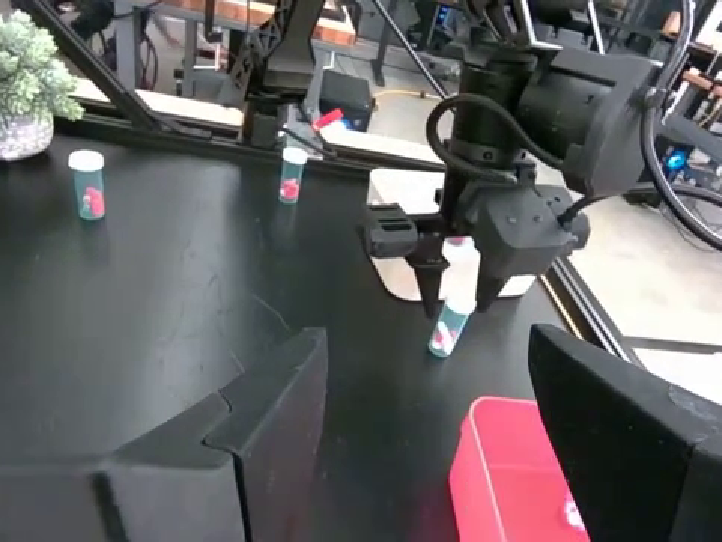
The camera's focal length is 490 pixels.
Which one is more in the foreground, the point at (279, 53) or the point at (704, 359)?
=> The point at (279, 53).
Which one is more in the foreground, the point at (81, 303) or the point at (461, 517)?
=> The point at (461, 517).
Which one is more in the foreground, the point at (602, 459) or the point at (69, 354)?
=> The point at (602, 459).
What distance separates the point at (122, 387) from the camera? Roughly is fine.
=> 35cm.
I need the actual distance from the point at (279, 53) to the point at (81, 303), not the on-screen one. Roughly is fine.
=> 35cm.
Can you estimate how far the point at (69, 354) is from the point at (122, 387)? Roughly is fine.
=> 5cm.
